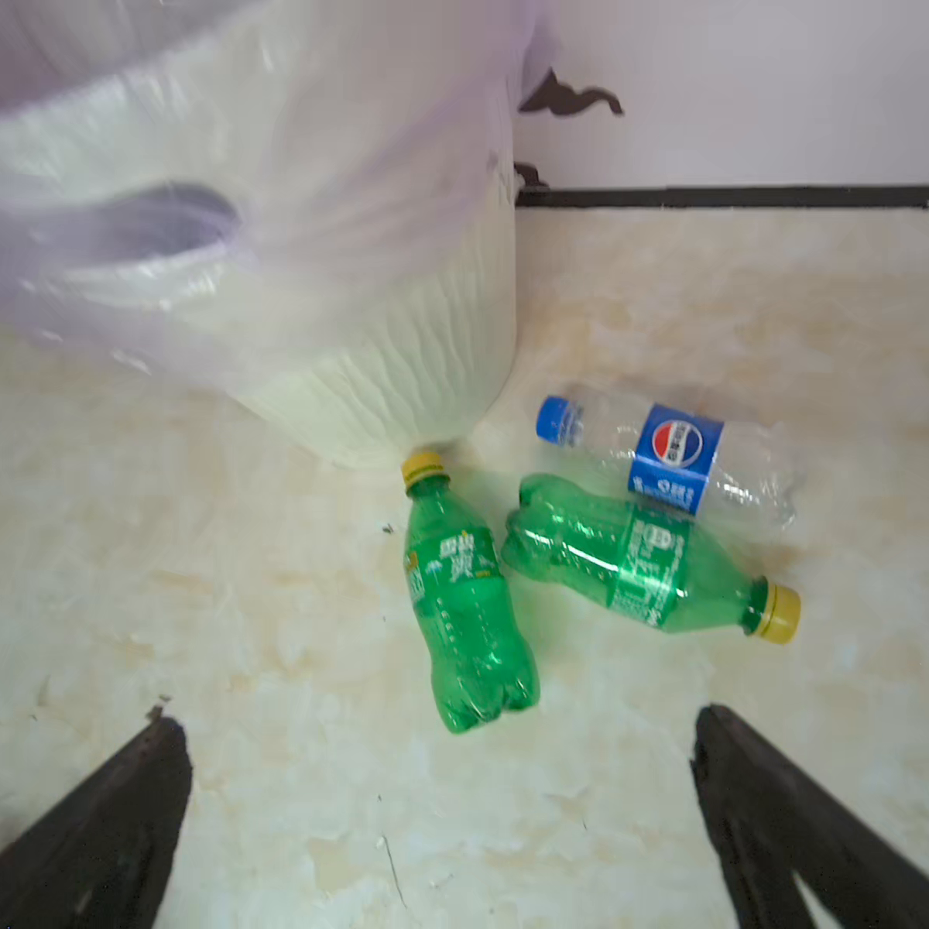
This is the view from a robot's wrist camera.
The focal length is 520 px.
[request] The cap @ <783, 601> lands on which side, right or left, if the image is flipped side-to-side?
(A) left
(B) right
[reply] A
[request] To shift a digital zoom from framing the cap @ <783, 601> to framing the green plastic bottle @ <484, 672>, which horizontal direction must the view pan in the image, left or right?
(A) right
(B) left
[reply] B
